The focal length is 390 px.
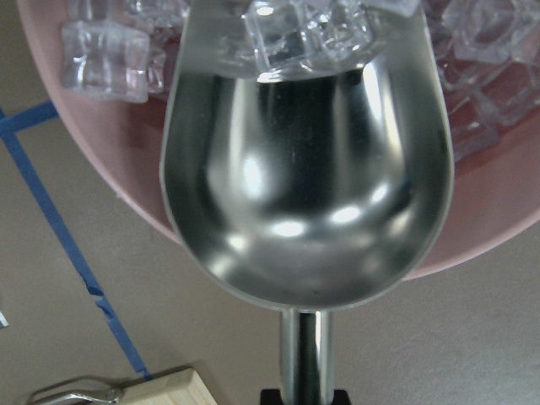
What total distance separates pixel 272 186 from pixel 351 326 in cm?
17.7

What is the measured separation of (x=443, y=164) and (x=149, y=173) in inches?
4.36

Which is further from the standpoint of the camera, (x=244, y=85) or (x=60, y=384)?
(x=60, y=384)

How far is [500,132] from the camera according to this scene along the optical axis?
15.6 centimetres

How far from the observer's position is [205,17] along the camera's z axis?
134 mm

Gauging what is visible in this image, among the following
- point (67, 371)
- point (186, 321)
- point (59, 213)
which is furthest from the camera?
point (67, 371)

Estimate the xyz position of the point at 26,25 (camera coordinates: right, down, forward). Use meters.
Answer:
(-0.082, -0.059, 0.129)

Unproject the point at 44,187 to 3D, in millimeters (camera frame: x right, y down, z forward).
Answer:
(-146, -9, 250)

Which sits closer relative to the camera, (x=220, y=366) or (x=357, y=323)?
(x=357, y=323)

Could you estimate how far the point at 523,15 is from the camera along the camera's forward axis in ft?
0.455

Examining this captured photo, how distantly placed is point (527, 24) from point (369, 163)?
3.03 inches

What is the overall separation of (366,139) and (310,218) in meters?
0.034

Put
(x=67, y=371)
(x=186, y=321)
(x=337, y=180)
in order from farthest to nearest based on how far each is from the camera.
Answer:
(x=67, y=371)
(x=186, y=321)
(x=337, y=180)

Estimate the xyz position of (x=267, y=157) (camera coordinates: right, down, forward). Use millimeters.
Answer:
(-1, -16, 139)

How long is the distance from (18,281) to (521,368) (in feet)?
1.206

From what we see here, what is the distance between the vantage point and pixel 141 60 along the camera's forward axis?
14.6 centimetres

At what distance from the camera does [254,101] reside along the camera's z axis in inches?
5.57

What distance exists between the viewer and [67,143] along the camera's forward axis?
0.781 ft

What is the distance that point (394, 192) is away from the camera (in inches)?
5.34

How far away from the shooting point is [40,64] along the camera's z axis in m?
0.134

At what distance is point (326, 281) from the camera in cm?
12.6

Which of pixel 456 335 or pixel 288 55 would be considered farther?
pixel 456 335
